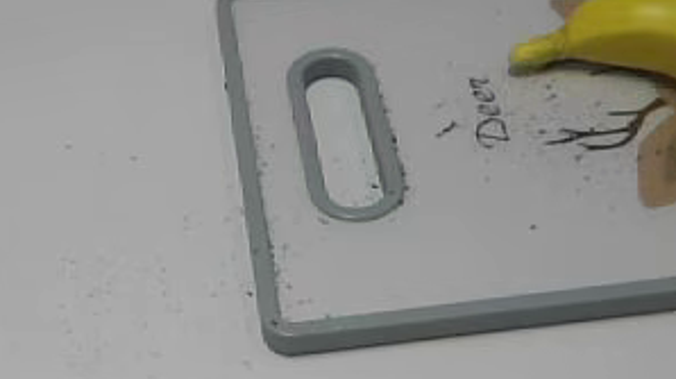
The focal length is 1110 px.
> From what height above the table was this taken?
0.335m
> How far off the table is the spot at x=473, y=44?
0.000m
